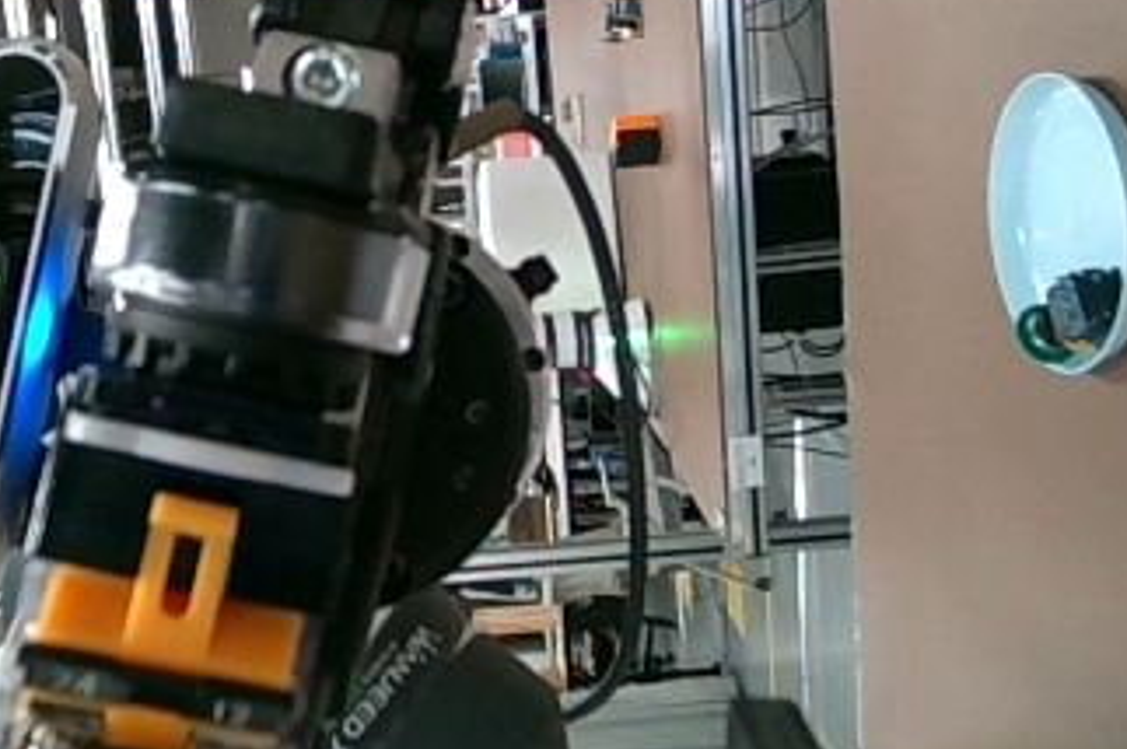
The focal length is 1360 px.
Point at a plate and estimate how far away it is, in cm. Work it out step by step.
Position in the image: (1069, 176)
Edges: (1071, 78), (1071, 372)
Apparent size = 372 - 78 = 294 px
Physical size ≈ 17.8 cm
Distance = focal length * physical size / apparent size = 1360 * 17.8 / 294 = 82.3 cm
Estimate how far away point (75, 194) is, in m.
0.282
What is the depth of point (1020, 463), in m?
0.957
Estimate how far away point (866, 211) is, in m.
1.274
